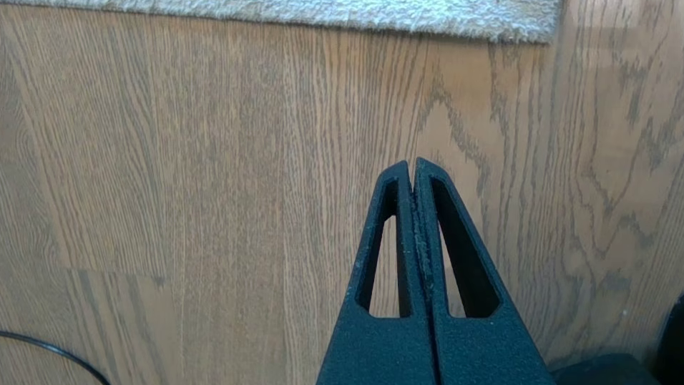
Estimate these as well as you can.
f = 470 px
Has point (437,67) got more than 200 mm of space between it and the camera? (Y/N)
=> Y
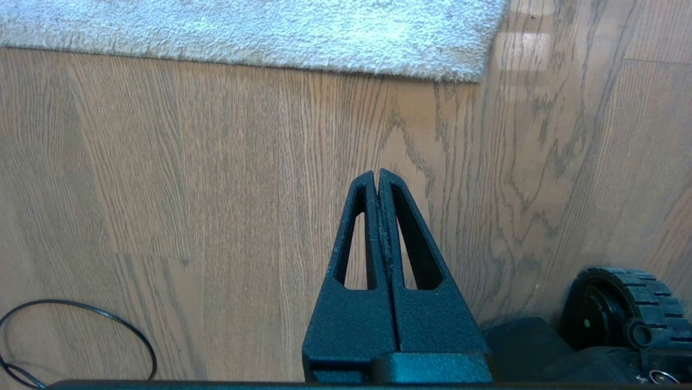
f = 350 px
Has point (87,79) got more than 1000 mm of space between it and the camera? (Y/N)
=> N
